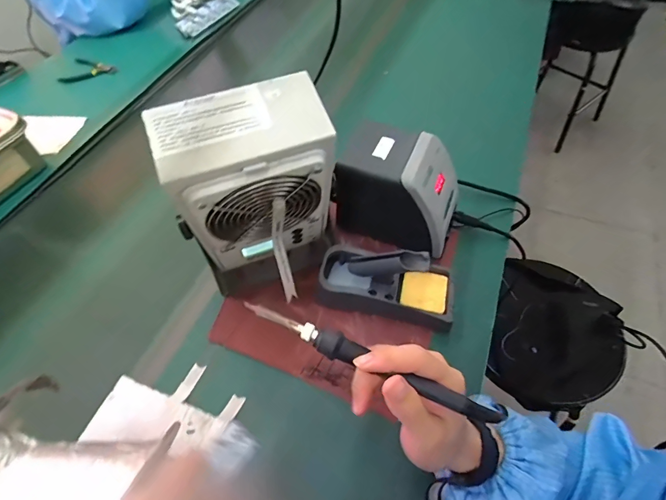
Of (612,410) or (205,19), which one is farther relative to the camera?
(612,410)

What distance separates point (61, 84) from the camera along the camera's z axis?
86.8cm

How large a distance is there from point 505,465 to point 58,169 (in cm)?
82.5

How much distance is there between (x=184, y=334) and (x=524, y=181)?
152.4cm

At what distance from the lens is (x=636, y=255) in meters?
1.474

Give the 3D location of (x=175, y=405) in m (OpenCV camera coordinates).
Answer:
(-0.172, 0.170, 0.419)

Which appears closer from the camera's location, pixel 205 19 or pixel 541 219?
pixel 205 19

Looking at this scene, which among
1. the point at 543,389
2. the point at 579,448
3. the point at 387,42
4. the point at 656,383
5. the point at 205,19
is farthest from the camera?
the point at 387,42

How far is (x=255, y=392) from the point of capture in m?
0.431

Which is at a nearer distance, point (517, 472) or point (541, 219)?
point (517, 472)

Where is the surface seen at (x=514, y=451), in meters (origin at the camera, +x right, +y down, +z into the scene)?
(0.154, 0.171, 0.325)

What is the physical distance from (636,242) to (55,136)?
1840 mm

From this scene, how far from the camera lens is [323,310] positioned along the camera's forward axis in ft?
1.620

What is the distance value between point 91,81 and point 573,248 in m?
1.712

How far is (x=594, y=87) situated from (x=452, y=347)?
5.534ft

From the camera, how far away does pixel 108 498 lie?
292 millimetres

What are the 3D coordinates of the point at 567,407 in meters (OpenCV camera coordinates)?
(0.438, 0.294, 0.716)

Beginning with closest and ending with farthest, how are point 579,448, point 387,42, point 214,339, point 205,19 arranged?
1. point 579,448
2. point 214,339
3. point 205,19
4. point 387,42

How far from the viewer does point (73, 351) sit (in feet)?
1.451

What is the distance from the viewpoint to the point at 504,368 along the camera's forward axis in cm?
74.0

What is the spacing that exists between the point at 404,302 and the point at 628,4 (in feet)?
4.978

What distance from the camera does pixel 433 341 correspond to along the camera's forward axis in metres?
0.464

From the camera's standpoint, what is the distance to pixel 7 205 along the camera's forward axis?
0.627 metres
